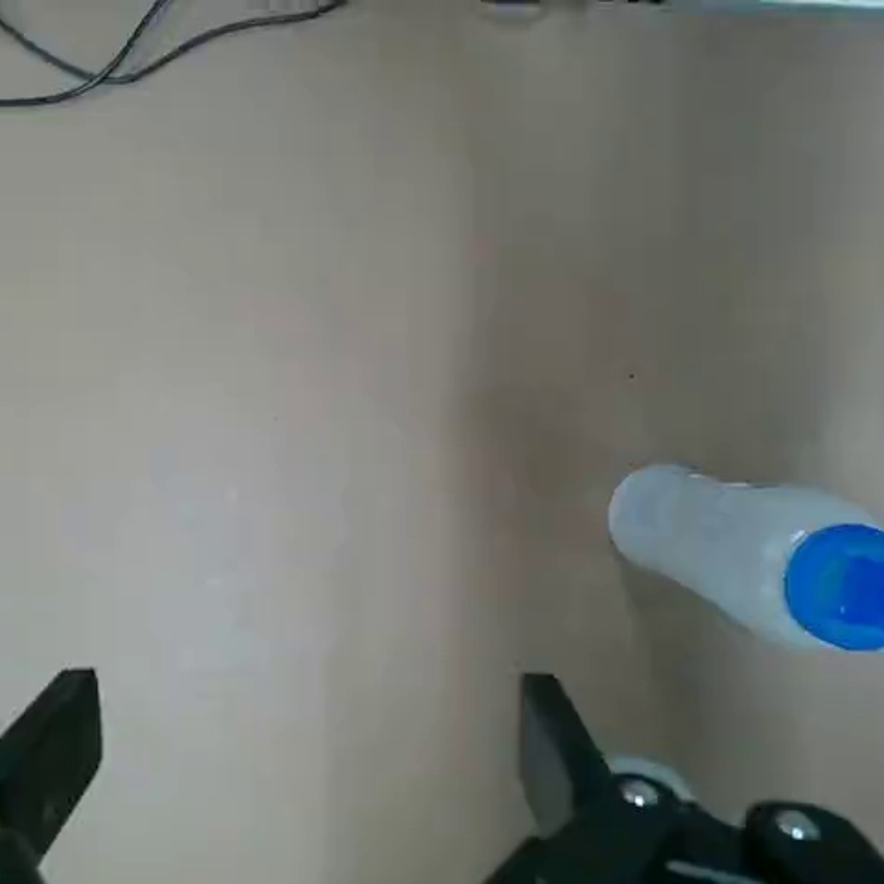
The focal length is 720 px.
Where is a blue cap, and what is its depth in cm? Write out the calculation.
Location: (860, 593)
Edges: (860, 525), (860, 649)
Span in pixels = 649 - 525 = 124 px
Physical span: about 6.1 cm
Distance from the camera = focal length * physical span / span in pixels = 720 * 6.1 / 124 = 35.4 cm
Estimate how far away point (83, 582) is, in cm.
59.6
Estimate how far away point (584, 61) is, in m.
0.571
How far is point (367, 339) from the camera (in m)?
0.585
